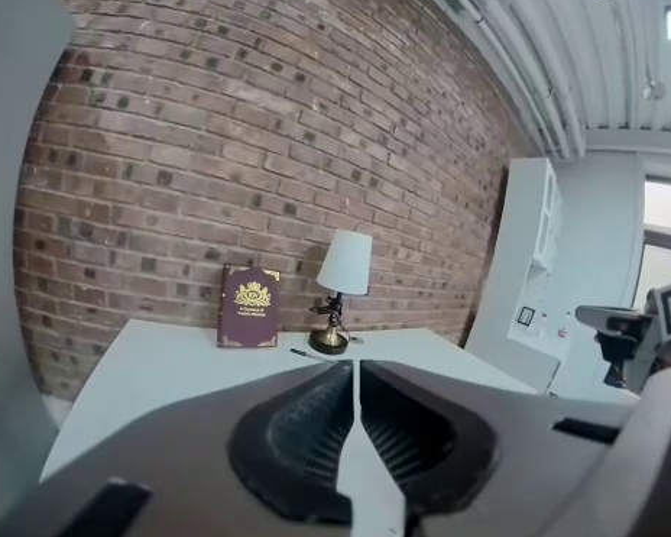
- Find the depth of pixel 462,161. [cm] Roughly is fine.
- 96 cm.
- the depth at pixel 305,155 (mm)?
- 626 mm.
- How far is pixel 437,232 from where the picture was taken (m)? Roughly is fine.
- 0.99 m.
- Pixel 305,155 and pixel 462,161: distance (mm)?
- 859 mm.
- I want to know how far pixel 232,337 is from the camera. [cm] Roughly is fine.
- 54 cm.
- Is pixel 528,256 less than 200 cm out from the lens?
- Yes.
